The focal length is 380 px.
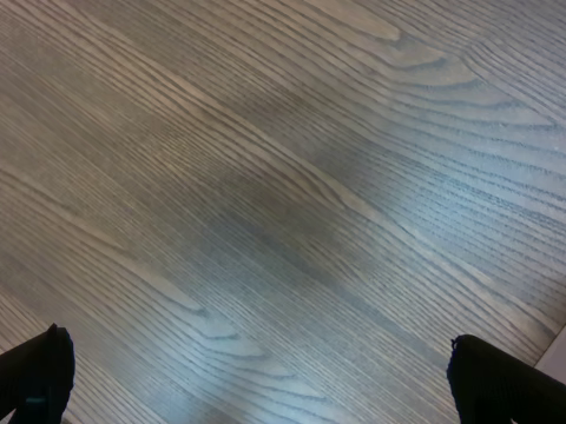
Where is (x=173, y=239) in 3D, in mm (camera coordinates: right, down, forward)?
(-100, 25, 347)

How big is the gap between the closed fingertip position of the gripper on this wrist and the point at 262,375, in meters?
0.275

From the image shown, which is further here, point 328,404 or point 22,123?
point 22,123

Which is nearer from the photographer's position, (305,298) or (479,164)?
(479,164)

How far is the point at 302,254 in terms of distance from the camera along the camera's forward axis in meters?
0.328

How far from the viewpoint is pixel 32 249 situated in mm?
373

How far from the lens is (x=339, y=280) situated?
32.5 cm

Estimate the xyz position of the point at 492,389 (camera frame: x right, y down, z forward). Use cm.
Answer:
(4.3, 3.6, 8.0)

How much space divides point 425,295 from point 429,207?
0.233 feet

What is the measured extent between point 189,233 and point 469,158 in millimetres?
240

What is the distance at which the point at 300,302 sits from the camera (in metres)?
0.333

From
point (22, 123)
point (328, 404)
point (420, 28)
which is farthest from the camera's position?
point (22, 123)

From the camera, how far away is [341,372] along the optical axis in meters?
0.333

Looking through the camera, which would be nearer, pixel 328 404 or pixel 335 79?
pixel 335 79

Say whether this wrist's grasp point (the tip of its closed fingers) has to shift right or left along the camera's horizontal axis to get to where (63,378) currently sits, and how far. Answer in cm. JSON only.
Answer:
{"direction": "left", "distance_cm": 4.7}

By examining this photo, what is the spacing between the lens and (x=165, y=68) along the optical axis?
1.092ft

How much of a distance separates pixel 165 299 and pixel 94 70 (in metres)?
0.223

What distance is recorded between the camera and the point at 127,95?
34.1cm

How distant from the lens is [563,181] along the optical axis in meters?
0.291

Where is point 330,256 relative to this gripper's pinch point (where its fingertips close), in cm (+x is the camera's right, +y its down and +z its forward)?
(4.5, 0.3, 23.0)

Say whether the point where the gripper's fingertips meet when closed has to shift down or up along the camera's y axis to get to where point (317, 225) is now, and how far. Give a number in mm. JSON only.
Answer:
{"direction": "up", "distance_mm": 23}

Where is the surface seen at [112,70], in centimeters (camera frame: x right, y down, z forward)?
(-15.6, -13.0, 34.1)

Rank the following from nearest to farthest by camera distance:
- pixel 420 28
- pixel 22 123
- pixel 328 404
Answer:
pixel 420 28 → pixel 328 404 → pixel 22 123

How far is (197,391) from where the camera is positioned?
0.358m

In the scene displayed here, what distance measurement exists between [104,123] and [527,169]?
35.7 cm

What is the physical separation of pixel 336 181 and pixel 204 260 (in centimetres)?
13.6

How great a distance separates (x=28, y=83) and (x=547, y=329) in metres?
0.502
